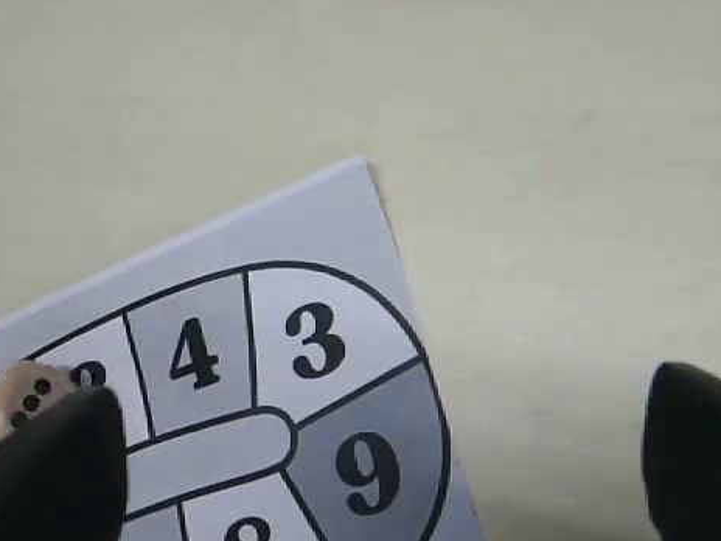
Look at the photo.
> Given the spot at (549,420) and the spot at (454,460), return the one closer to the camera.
the spot at (549,420)
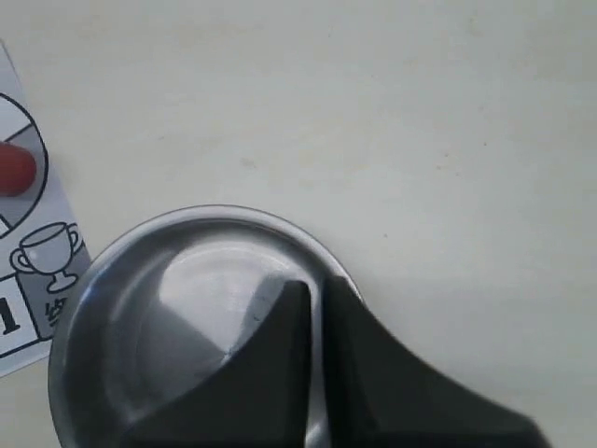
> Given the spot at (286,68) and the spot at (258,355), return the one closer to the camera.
the spot at (258,355)
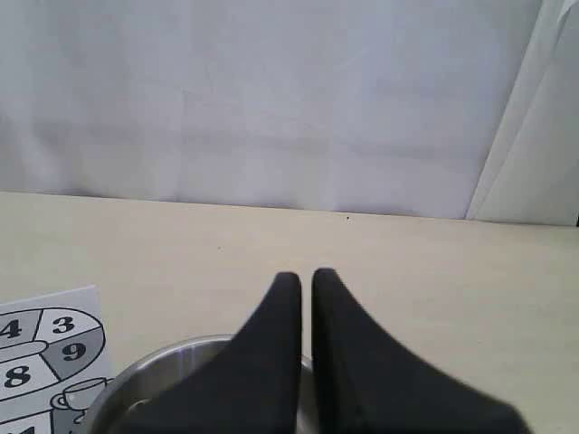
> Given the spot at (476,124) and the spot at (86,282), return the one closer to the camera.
the spot at (86,282)
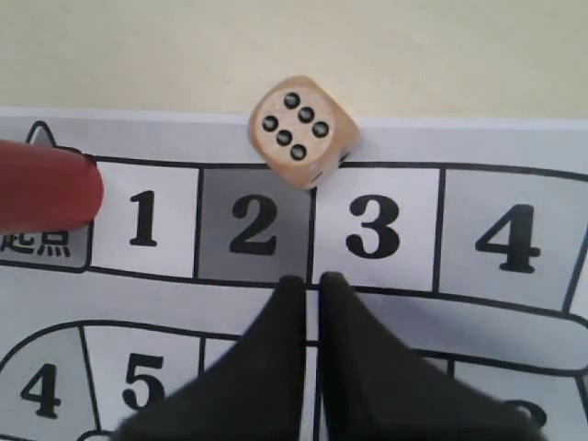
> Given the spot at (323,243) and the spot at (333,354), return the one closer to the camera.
the spot at (333,354)
